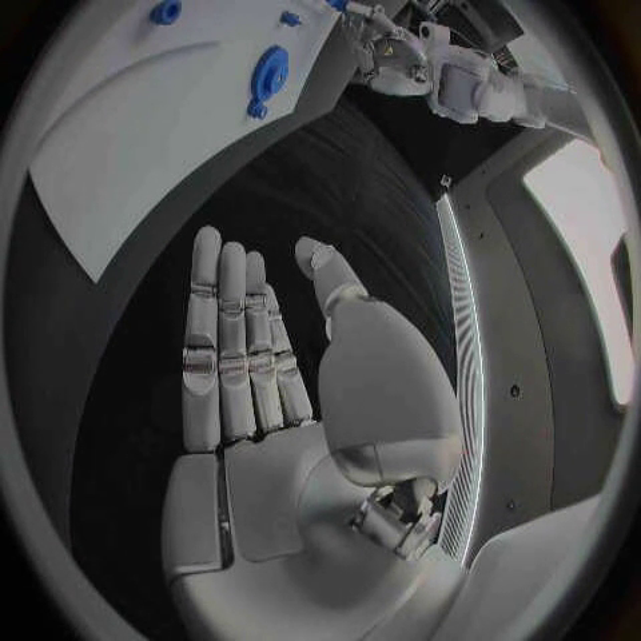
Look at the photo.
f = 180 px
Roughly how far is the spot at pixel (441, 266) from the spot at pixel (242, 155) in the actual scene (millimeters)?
distance from the spot at pixel (441, 266) to the spot at pixel (242, 155) is roughly 1933 millimeters
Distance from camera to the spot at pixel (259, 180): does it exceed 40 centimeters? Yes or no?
yes
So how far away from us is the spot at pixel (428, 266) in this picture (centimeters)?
From the lens, the spot at pixel (428, 266) is about 132.9 centimeters away.
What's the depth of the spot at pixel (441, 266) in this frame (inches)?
In camera coordinates, the spot at pixel (441, 266) has a depth of 60.7 inches.
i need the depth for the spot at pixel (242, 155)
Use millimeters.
Relative to the camera, the spot at pixel (242, 155) sits at a depth of 233 millimeters.
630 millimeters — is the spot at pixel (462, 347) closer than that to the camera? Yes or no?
no
